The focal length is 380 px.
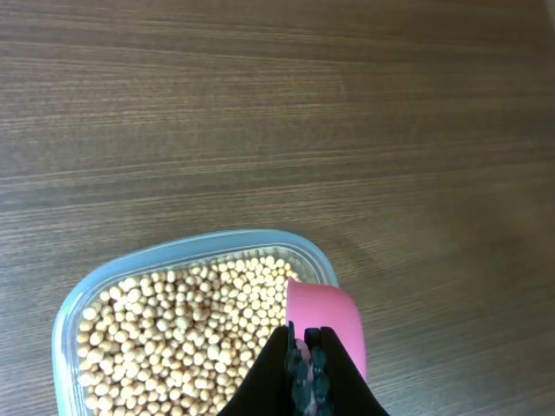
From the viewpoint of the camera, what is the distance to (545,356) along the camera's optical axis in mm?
347

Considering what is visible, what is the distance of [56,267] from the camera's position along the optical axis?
0.270 metres

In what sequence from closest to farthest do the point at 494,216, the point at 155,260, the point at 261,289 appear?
1. the point at 155,260
2. the point at 261,289
3. the point at 494,216

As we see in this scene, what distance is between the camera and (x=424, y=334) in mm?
322

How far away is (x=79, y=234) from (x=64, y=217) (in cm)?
1.6

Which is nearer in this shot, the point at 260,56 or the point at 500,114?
the point at 260,56

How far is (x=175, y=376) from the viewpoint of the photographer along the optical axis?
220 millimetres

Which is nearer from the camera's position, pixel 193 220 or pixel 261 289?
pixel 261 289

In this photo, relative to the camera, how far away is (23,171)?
27.7cm

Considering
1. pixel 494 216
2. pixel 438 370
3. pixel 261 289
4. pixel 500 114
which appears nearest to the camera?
pixel 261 289

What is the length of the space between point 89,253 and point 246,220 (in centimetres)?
11.6

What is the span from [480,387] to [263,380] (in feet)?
1.137

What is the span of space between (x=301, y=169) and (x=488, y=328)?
232 mm

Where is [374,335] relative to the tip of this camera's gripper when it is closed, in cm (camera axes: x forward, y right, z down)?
(21.7, 7.5, 7.3)

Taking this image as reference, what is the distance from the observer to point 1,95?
0.932ft

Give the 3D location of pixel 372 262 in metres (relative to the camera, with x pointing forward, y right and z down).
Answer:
(0.325, 0.084, 0.048)

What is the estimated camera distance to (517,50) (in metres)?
0.421

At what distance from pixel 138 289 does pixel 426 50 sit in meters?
0.361

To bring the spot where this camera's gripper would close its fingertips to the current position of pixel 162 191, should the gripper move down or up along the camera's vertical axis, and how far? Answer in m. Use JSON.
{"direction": "up", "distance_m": 0.048}

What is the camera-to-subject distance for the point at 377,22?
37.9cm

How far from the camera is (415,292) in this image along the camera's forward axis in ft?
1.077

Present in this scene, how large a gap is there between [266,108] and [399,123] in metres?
0.133

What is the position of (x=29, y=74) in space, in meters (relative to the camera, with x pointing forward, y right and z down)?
(0.291, -0.184, -0.100)

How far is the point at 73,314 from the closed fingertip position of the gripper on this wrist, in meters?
0.158

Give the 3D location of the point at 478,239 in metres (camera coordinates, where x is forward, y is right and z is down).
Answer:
(0.355, 0.198, 0.031)

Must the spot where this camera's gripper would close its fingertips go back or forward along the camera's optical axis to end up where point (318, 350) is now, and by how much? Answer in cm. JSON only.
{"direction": "back", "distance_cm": 1.8}

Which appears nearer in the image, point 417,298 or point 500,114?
point 417,298
